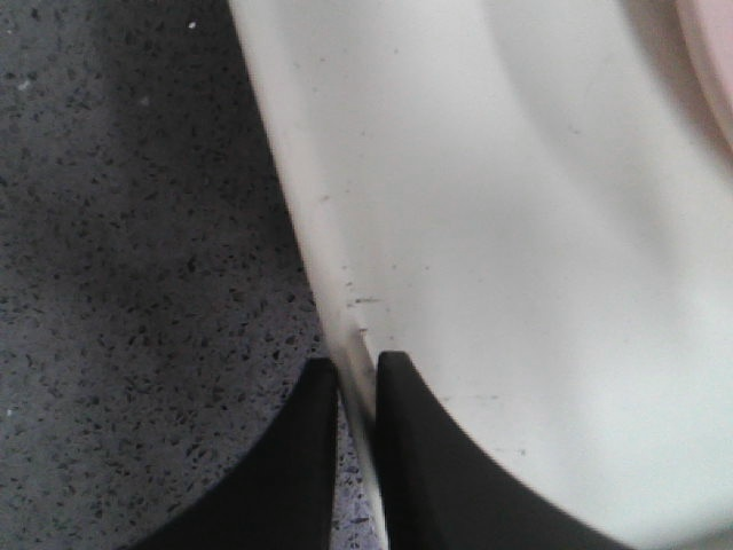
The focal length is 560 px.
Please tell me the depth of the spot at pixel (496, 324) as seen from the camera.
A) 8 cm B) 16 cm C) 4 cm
B

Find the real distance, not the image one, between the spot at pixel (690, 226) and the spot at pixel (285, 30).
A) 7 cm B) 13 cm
B

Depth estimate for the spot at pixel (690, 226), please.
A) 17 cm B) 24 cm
A

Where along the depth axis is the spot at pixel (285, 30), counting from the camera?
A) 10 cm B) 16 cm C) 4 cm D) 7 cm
B

